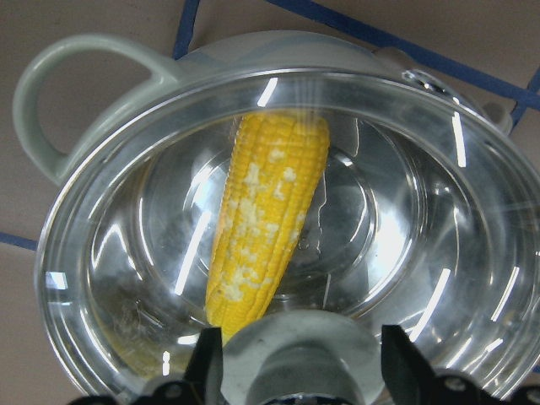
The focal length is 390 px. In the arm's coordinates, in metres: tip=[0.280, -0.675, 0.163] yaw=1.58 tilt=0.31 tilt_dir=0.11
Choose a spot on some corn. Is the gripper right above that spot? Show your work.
Corn: at (278, 160)
Going straight down, the gripper lands at: (288, 255)
Error right in the image ≈ -0.005 m
Error up in the image ≈ 0.060 m
Image right, in the arm's axes = (cos(yaw), sin(yaw)) = (cos(1.58), sin(1.58)) = (-0.009, 1.000)
Image up, in the arm's axes = (-sin(yaw), cos(yaw)) = (-1.000, -0.009)
Move = error right × image right + error up × image up = -0.005 × (-0.009, 1.000) + 0.060 × (-1.000, -0.009) = (-0.060, -0.006) m
New position = tip + move = (0.280, -0.675) + (-0.060, -0.006) = (0.220, -0.681) m
Length of the move = √((-0.060)² + (-0.006)²) = 0.060 m
Lined up (within 0.02 m)? 0.060 ≥ 0.02, so no
